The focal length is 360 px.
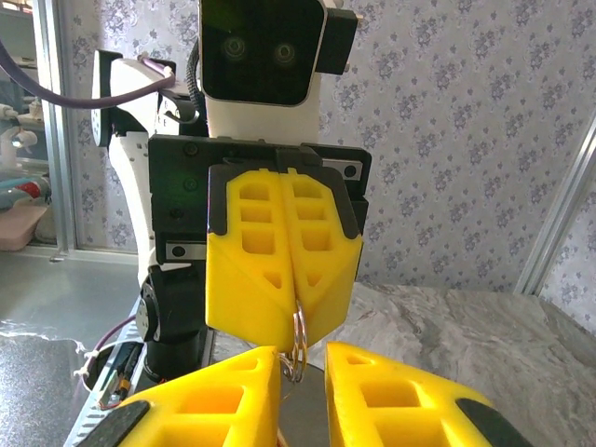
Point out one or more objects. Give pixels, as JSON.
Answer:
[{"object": "keyring", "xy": [298, 346]}]

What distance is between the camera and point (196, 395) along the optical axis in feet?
0.234

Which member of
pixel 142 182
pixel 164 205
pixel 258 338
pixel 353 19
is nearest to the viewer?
pixel 258 338

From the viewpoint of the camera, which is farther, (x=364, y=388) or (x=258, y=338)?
(x=258, y=338)

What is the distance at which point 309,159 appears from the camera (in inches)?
5.81

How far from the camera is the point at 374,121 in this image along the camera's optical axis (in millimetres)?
691

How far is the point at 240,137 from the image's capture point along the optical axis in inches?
6.42

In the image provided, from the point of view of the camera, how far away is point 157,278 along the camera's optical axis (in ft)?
1.279

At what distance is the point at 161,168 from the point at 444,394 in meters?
0.130

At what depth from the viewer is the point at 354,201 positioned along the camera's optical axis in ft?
0.586

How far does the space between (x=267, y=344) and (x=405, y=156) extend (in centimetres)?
67.9

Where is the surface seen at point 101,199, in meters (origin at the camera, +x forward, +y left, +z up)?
(0.688, 0.375, 0.046)

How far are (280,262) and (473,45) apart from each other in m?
0.723

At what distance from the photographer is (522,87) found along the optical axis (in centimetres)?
69.8

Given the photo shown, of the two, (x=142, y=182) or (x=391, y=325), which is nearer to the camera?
(x=142, y=182)

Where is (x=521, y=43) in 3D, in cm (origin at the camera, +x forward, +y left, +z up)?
(66.7, -41.3, 33.5)

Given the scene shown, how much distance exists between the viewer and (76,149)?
0.648 m

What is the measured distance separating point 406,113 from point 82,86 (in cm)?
57.7
